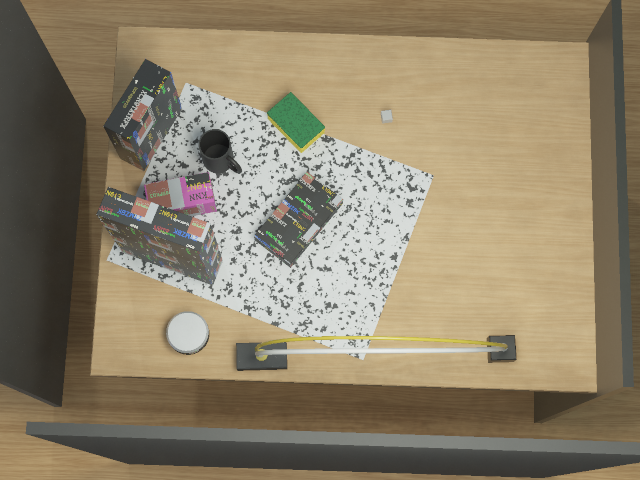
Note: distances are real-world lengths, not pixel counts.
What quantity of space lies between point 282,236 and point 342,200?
5.73 inches

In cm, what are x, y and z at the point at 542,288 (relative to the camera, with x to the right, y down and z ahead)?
(45.9, 10.0, 235.7)

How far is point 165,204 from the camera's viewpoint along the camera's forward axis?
2.308 m

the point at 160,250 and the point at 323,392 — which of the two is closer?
the point at 160,250

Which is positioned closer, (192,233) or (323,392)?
(192,233)

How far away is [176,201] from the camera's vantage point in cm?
230.9

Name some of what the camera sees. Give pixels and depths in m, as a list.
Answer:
- sponge [296,122]: 2.394 m

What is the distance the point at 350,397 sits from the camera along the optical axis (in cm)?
295.1

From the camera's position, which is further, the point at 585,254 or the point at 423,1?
the point at 423,1

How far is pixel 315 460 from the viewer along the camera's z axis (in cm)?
238.5

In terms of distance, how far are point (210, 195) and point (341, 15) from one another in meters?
1.077

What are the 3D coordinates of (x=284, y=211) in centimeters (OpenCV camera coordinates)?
(-7.3, -5.9, 234.7)

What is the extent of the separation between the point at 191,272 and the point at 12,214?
42.1cm

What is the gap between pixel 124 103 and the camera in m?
2.218

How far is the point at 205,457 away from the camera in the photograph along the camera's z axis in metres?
2.415

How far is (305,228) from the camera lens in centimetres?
233.9

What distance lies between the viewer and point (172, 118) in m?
2.404

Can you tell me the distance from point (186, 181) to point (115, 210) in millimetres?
283
